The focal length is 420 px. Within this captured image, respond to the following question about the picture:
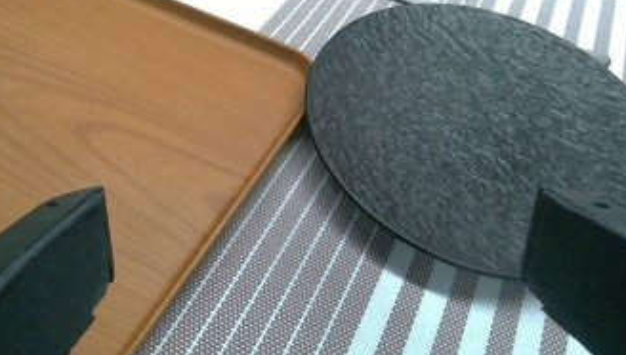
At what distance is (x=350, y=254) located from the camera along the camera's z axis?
0.22 meters

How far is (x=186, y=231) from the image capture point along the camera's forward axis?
0.21 m

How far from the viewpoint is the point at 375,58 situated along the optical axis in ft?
0.93

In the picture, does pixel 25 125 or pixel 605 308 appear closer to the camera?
pixel 605 308

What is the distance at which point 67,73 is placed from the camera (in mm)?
264

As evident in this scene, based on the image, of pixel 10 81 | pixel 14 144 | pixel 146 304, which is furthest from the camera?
pixel 10 81

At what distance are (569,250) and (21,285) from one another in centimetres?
9.5

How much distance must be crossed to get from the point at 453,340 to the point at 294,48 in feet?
0.66

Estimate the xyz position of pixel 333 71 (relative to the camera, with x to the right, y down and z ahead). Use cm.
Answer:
(1.2, -6.8, 26.8)

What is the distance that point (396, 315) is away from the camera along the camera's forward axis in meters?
0.21

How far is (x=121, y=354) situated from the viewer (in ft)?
0.59

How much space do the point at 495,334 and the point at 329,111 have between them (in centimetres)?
14.5

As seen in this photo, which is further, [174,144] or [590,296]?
[174,144]

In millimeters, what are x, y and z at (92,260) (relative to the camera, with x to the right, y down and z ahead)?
(-44, 17, 79)

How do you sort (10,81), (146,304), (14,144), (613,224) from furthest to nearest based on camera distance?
(10,81) > (14,144) > (146,304) > (613,224)

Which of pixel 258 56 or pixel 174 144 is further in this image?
pixel 258 56

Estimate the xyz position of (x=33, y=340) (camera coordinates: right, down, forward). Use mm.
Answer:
(-44, 26, 61)

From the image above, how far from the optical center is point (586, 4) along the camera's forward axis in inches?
14.72

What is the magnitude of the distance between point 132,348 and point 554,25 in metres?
0.38

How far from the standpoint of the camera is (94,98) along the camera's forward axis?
0.25 m

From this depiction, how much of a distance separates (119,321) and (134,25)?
217 millimetres

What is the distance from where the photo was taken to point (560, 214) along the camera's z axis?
0.09 metres

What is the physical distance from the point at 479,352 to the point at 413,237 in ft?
0.20
